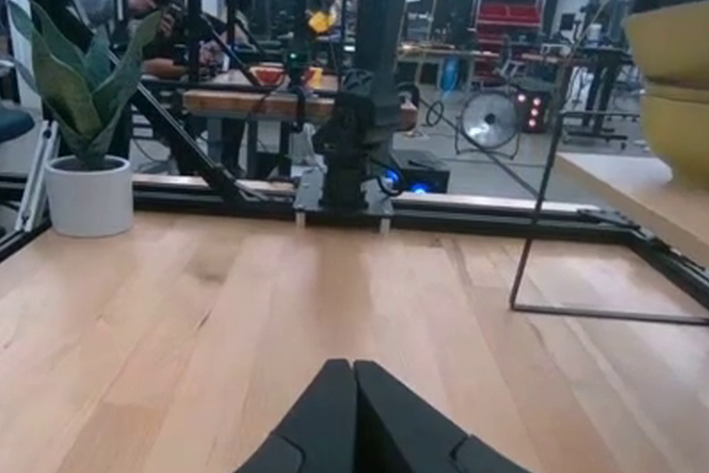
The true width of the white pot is 9 cm.
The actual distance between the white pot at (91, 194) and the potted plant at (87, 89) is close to 11 cm.
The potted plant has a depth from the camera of 61 cm.
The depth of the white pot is 65 cm.
